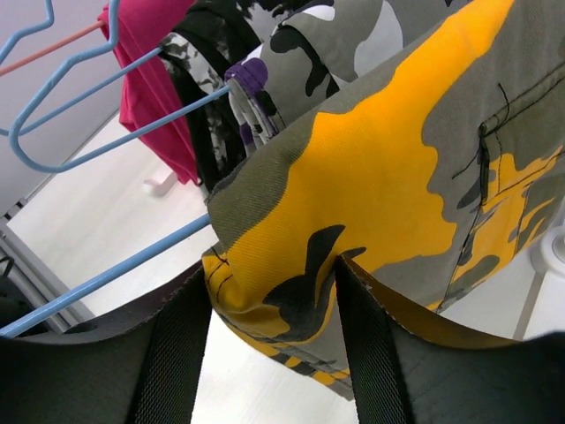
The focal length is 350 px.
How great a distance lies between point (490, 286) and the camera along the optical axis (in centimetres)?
35.7

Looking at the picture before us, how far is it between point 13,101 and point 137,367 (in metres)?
0.79

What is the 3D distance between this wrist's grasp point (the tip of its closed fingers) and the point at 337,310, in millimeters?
37

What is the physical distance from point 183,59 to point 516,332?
389 mm

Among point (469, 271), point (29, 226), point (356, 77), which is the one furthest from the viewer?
point (29, 226)

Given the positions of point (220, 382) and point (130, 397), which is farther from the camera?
point (220, 382)

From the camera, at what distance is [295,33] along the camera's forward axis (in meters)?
0.23

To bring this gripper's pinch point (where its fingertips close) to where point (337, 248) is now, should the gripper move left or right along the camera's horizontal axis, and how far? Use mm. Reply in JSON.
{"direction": "right", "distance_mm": 25}

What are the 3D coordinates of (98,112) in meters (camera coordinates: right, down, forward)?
(-0.418, -0.232, 0.779)

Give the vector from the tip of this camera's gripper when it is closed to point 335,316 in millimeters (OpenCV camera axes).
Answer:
(27, 25, 5)

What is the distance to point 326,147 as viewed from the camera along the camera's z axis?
4.47 inches

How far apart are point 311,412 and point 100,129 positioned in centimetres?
67.5

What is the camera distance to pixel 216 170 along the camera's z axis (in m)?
0.41

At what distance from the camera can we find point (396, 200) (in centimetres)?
13.8

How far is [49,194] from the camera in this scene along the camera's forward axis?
2.118 feet

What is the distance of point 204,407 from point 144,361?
1.176 feet

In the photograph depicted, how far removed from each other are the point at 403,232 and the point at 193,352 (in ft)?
0.33

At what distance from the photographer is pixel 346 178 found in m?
0.12

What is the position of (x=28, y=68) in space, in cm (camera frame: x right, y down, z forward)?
(-48.0, -27.7, 64.8)

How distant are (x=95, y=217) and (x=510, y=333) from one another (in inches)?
23.60

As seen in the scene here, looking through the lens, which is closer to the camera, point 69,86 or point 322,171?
point 322,171

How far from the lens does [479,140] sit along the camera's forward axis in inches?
6.10

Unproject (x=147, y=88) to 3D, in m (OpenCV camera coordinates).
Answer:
(-0.149, -0.140, 0.381)

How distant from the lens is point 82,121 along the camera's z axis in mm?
759

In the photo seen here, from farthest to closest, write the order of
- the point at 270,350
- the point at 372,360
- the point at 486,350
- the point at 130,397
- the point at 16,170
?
the point at 16,170 > the point at 270,350 > the point at 372,360 > the point at 130,397 > the point at 486,350

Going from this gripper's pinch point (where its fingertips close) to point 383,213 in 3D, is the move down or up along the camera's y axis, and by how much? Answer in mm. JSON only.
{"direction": "up", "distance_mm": 21}

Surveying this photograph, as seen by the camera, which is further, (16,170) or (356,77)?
(16,170)
